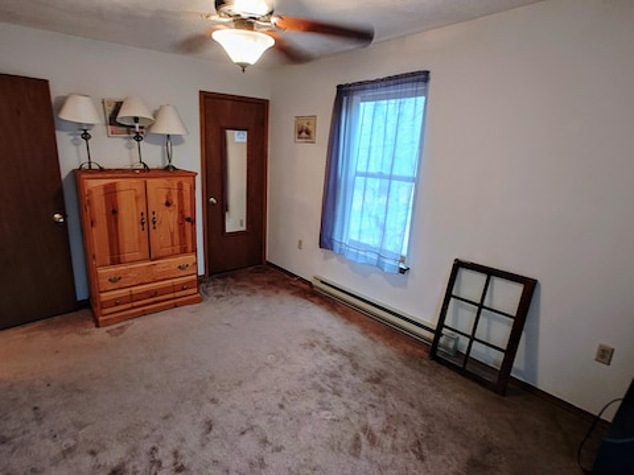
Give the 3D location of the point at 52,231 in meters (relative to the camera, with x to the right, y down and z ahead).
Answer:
(-2.11, -0.05, 2.59)

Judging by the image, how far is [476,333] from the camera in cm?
247

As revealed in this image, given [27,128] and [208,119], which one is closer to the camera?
[27,128]

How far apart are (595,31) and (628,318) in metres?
1.48

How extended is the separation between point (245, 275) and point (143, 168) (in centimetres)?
157

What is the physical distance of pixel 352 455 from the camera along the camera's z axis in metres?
1.70

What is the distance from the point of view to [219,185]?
366cm

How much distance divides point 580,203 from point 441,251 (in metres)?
0.86

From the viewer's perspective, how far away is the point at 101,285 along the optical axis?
259 cm

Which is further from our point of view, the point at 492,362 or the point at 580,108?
the point at 492,362

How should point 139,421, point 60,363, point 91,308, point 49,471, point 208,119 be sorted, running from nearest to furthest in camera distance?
point 49,471, point 139,421, point 60,363, point 91,308, point 208,119

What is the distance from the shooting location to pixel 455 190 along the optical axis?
246cm

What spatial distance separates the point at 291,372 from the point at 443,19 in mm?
2468

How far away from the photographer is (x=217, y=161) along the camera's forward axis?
3575 millimetres

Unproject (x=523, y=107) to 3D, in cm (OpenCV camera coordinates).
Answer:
(121, -77, 209)

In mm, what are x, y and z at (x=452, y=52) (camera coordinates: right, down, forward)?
(889, -1233, 2328)

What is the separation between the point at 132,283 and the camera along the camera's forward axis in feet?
9.03

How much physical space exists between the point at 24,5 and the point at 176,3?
3.25ft

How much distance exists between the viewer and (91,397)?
190cm

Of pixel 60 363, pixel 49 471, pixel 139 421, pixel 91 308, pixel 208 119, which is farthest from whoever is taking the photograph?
pixel 208 119

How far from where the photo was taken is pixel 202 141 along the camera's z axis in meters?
3.41

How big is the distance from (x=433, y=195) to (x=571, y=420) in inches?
61.6
